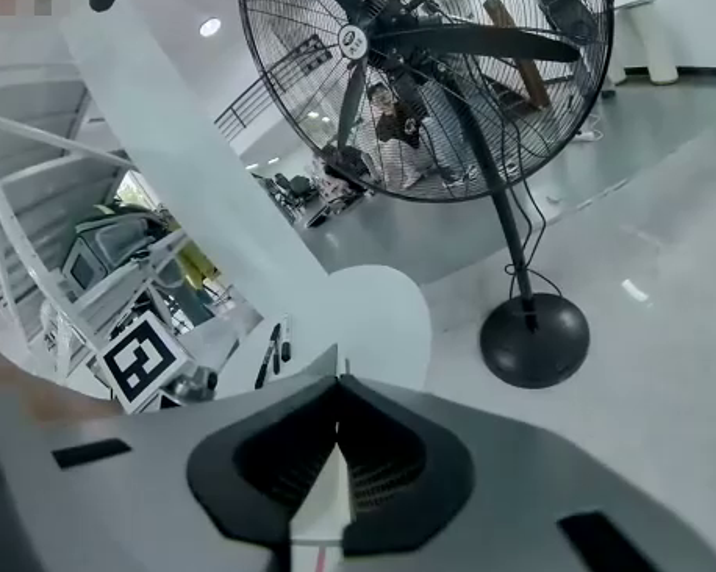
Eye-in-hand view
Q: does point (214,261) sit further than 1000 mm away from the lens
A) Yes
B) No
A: B
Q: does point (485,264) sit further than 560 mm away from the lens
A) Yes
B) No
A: A
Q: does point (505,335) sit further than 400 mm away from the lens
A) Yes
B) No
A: A
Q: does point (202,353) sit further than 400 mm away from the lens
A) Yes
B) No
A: A
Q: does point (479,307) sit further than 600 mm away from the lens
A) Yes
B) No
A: A
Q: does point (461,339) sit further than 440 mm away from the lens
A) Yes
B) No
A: A
